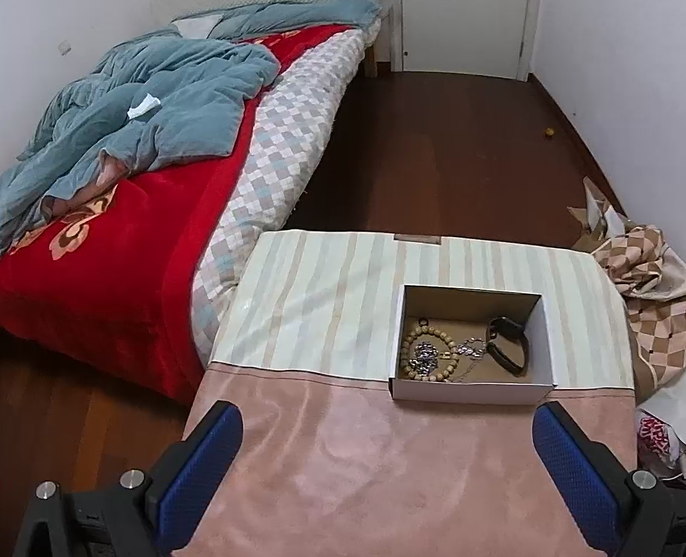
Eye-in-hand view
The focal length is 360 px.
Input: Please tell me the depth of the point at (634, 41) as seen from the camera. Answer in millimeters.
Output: About 732mm.
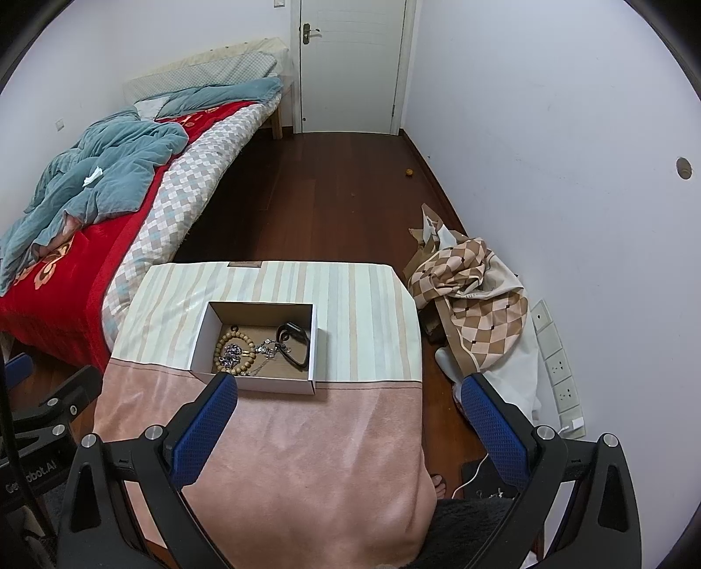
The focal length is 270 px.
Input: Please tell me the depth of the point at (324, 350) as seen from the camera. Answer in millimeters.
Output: About 423mm.
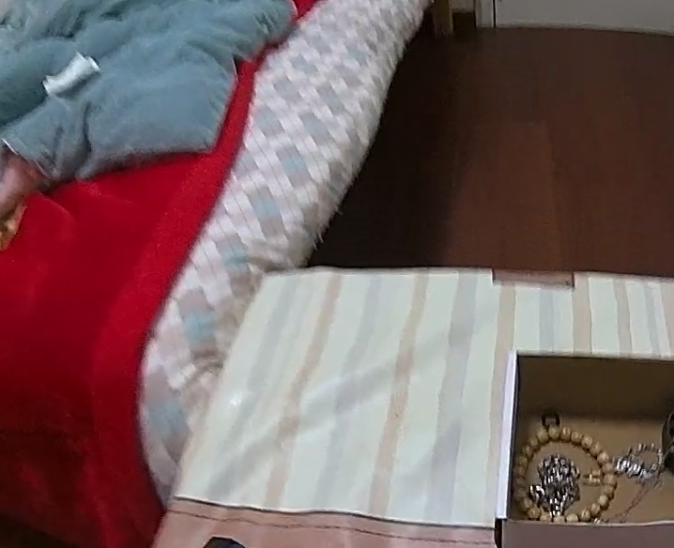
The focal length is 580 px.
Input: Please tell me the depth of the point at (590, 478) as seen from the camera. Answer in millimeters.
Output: About 341mm.
